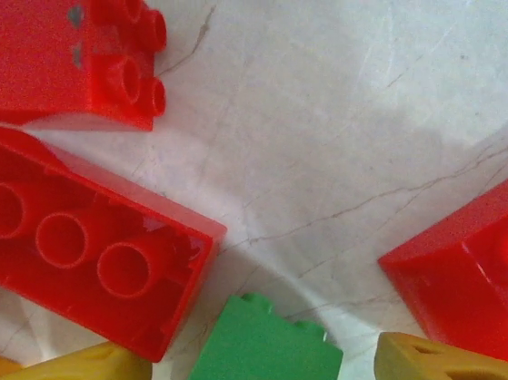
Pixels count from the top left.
Need to align with the red sloped brick seen at (x=479, y=263): what's my horizontal and vertical correction?
=> 4.4 cm to the right, 3.2 cm up
Where does the long red brick seen at (x=89, y=263) sit relative to the end effector, in its frame, along all three axes?
=> 4.1 cm to the left, 2.5 cm up, 0.4 cm forward
In a straight line, how far is the green brick seen at (x=256, y=372) from the fingertips?
=> Approx. 0.7 cm
